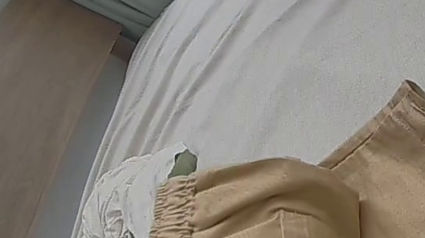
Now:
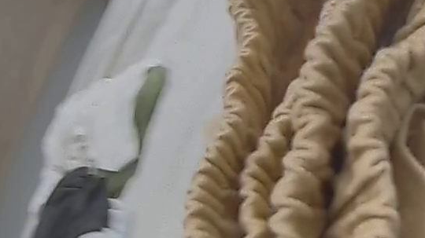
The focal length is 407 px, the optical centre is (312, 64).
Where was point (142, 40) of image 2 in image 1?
[165, 122]
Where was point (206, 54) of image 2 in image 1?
[226, 147]
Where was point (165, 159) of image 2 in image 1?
hidden
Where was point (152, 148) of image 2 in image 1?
hidden
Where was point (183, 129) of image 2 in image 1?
hidden
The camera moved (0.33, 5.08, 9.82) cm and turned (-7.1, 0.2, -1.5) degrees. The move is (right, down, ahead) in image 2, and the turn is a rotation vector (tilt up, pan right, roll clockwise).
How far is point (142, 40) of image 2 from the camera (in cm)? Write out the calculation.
In image 1: (165, 122)
Lens distortion: too large to triangulate
Depth by eye ~ 64.8 cm
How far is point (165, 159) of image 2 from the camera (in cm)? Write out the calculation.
In image 1: hidden, so can't triangulate
Depth by eye ~ 37.9 cm
